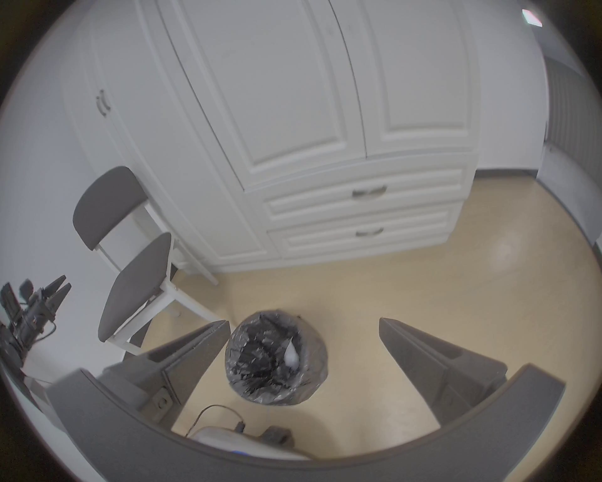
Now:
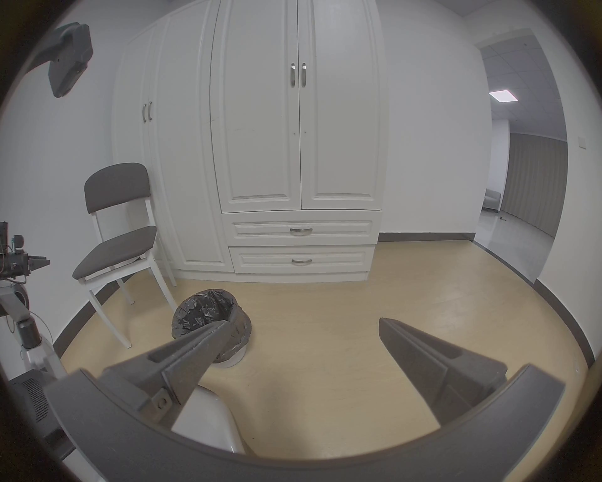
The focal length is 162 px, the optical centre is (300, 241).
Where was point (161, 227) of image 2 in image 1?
[176, 227]
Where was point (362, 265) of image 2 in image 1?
[447, 225]
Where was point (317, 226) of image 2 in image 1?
[391, 182]
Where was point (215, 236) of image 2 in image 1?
[245, 222]
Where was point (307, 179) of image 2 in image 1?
[370, 106]
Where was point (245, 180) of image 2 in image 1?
[266, 131]
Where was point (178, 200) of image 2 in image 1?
[181, 191]
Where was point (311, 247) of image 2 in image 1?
[383, 212]
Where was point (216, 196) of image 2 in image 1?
[229, 169]
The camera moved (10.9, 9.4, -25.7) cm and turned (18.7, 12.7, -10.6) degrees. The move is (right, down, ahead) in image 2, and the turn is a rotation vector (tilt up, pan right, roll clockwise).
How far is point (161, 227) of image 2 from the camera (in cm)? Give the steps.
In image 1: (176, 227)
Lens distortion: too large to triangulate
Depth by eye ~ 79.3 cm
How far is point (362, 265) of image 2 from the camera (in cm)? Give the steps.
In image 1: (447, 225)
Lens distortion: too large to triangulate
Depth by eye ~ 88.9 cm
